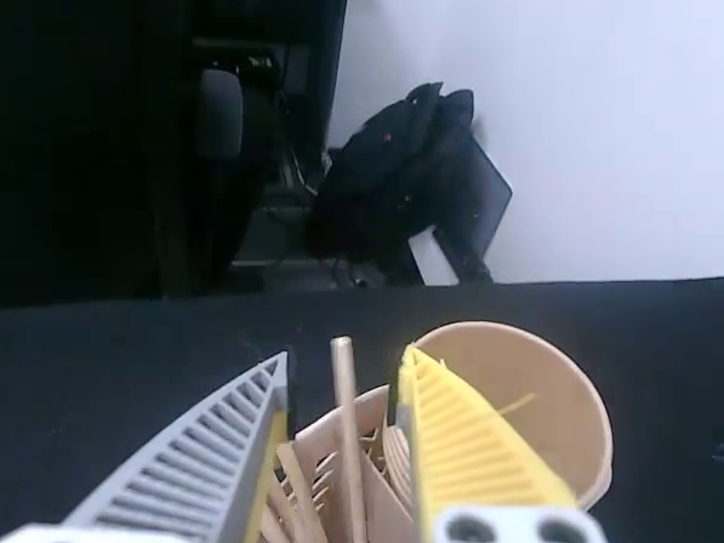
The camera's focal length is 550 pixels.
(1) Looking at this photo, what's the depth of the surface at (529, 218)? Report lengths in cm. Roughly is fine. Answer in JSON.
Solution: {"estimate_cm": 101}
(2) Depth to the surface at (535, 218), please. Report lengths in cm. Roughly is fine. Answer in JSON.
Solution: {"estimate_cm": 99}
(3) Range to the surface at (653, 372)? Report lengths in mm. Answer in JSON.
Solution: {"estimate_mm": 457}
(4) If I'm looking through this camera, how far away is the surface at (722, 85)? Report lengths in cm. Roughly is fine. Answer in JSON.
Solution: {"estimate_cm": 65}
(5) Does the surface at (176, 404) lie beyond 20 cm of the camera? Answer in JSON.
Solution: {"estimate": true}
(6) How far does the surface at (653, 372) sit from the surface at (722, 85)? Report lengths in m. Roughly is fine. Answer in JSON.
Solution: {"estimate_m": 0.41}
